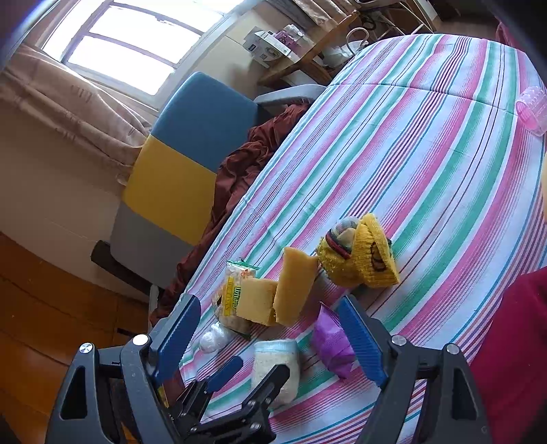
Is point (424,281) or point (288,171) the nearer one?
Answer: Point (424,281).
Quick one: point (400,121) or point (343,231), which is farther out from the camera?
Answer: Point (400,121).
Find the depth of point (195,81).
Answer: About 28.1in.
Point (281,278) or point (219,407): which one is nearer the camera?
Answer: Point (281,278).
